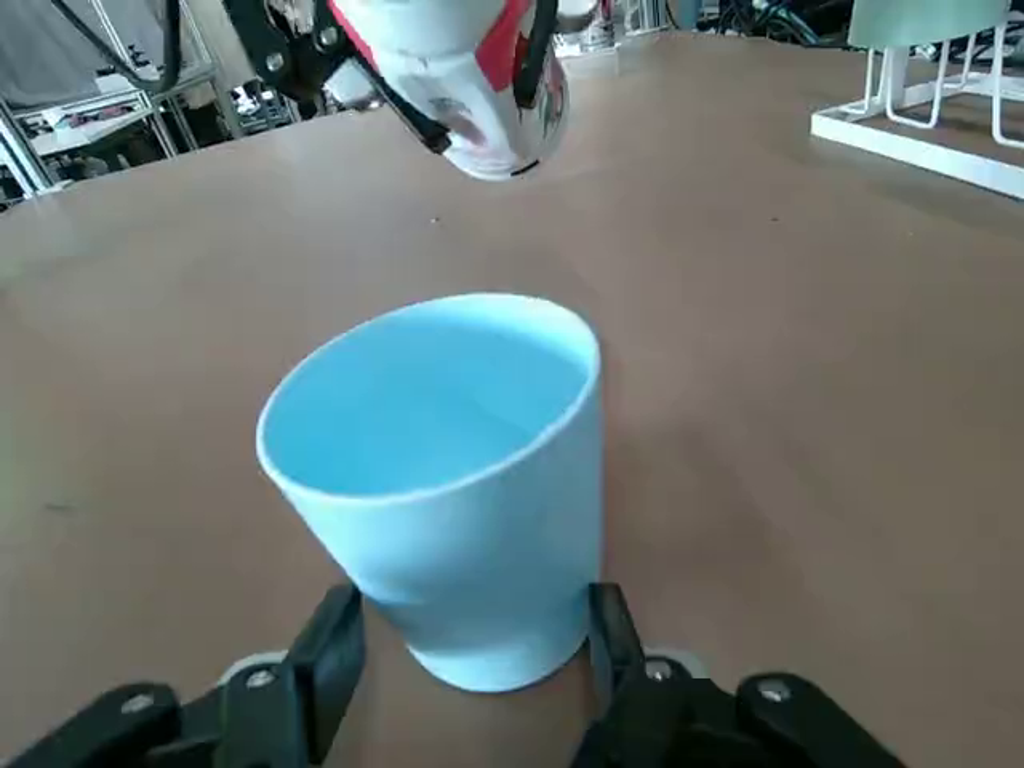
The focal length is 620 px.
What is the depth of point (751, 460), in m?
0.210
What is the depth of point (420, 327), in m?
0.166
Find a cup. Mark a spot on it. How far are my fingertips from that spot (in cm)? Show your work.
Where the fingertips would meet: at (480, 603), depth: about 15.6 cm
Cup: at (432, 440), depth: about 17.8 cm
Ahead = object depth - fingertip depth = 17.8 - 15.6 = 2.2 cm
Right of the fingertips: about -1.5 cm
Down from the fingertips: about -3.9 cm
Total distance = sqrt(ahead^2 + right^2 + down^2) = sqrt(2.2^2 + (-1.5)^2 + (-3.9)^2) = 4.7 cm
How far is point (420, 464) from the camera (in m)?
0.178
